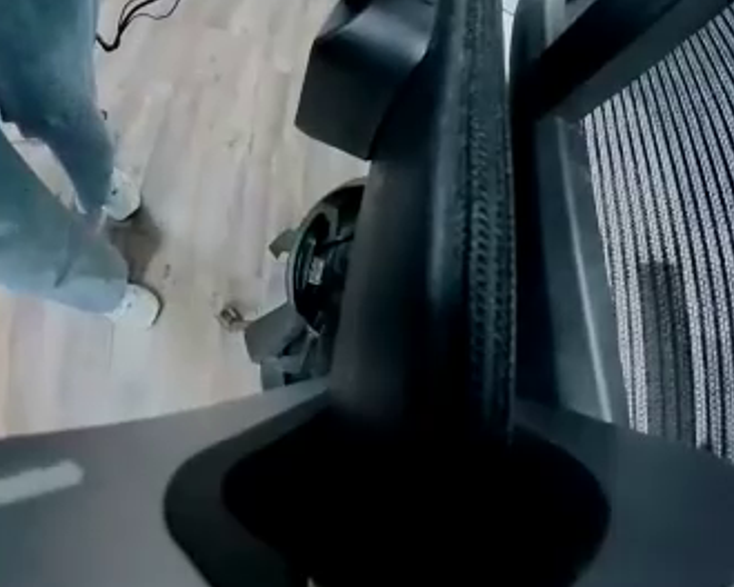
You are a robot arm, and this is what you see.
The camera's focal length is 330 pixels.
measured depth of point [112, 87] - 32.2 in.
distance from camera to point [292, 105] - 42.2 in.
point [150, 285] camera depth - 33.9 in.
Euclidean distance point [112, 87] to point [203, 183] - 18.3 in.
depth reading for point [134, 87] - 33.5 in.
